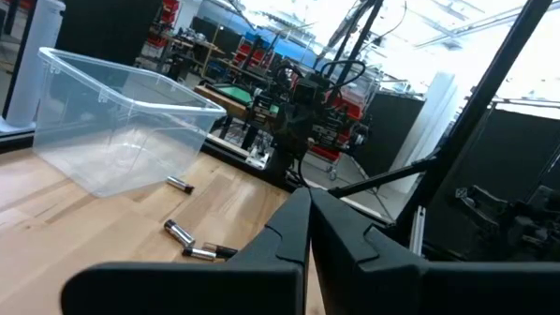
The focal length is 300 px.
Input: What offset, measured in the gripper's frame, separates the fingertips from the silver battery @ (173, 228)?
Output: 16.4cm left, 18.7cm down, 25.7cm forward
